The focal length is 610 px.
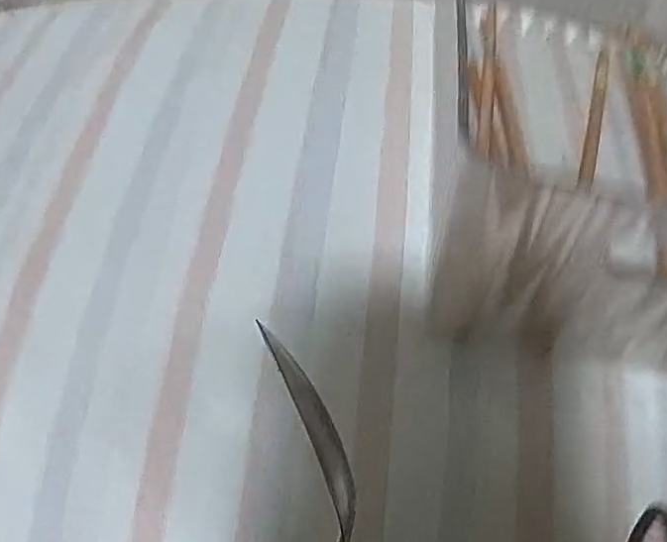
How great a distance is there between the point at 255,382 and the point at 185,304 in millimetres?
48

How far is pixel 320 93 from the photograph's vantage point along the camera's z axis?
1.072 feet

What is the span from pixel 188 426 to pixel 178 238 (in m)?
0.09

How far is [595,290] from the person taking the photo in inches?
7.63

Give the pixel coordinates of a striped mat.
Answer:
(87,306)

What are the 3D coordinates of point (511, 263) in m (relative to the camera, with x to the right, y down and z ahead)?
(0.056, -0.004, 0.188)

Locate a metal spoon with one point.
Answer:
[325,435]

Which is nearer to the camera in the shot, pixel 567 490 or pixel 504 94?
pixel 567 490

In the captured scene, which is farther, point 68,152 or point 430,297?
point 68,152

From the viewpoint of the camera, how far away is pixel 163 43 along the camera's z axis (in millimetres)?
353

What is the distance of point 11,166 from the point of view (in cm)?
30.0

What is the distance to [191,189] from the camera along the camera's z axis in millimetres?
289

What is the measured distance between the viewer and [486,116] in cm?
31.8

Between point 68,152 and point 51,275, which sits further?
point 68,152

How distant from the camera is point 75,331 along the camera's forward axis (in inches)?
9.74

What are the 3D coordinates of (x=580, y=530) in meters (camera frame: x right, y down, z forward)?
(0.098, 0.097, 0.209)

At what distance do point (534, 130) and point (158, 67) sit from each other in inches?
8.43

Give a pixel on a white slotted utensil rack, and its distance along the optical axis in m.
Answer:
(612, 247), 0.168 m

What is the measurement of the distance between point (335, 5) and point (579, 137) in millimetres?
174

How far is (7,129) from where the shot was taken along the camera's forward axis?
31.6 centimetres
